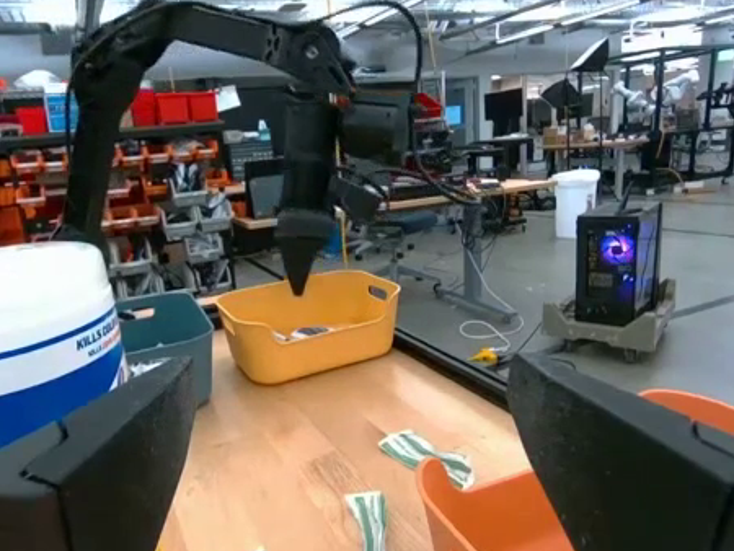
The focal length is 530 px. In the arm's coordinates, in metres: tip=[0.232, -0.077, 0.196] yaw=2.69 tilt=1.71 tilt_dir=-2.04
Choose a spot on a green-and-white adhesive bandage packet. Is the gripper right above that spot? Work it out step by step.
Green-and-white adhesive bandage packet: at (406, 447)
Going straight down, the gripper lands: below the image
Error right in the image ≈ 0.058 m
Error up in the image ≈ 0.294 m
Image right, in the arm's axes = (cos(yaw), sin(yaw)) = (cos(2.69), sin(2.69)) = (-0.900, 0.436)
Image up, in the arm's axes = (-sin(yaw), cos(yaw)) = (-0.436, -0.900)
Move = error right · image right + error up · image up = 0.058 · (-0.900, 0.436) + 0.294 · (-0.436, -0.900) = (-0.180, -0.239) m
New position = tip + move = (0.232, -0.077) + (-0.180, -0.239) = (0.052, -0.316) m
Length of the move = √((-0.180)² + (-0.239)²) = 0.299 m
Lined up (within 0.02 m)? 0.299 ≥ 0.02, so no
